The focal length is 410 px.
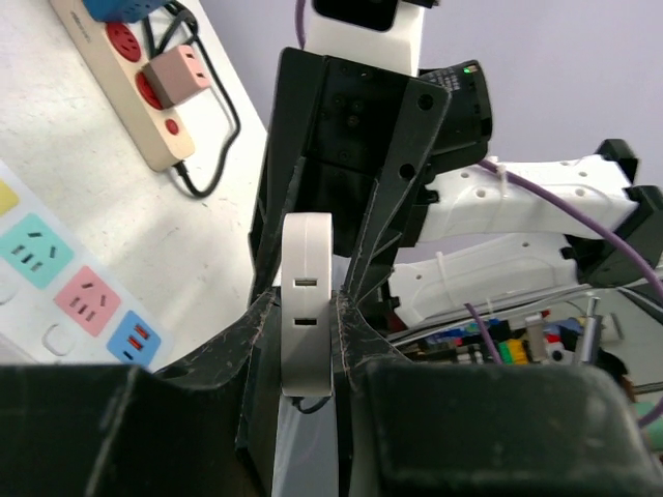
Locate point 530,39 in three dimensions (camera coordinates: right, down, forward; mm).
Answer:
(308, -316, 599)

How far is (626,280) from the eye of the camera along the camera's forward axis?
402mm

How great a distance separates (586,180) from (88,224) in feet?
1.34

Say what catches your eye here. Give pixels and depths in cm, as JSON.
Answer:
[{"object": "beige strip", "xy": [125, 98], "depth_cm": 35.8}, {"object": "pink plug", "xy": [171, 76], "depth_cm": 36.0}]

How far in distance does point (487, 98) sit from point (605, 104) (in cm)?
51.1

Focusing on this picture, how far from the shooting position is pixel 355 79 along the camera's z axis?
7.68 inches

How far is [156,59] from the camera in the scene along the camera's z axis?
1.174ft

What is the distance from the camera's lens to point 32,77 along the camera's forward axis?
297mm

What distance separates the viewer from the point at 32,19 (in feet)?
1.02

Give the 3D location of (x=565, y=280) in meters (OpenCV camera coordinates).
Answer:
(0.254, 0.029, 0.425)

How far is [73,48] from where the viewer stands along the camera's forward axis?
340 millimetres

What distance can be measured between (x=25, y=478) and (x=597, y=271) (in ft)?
1.53

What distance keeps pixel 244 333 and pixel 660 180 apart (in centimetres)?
83.5

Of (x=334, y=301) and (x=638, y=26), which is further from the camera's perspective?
(x=638, y=26)

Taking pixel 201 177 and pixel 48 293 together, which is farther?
pixel 201 177

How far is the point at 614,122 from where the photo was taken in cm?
63.6

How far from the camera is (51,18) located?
1.082 ft
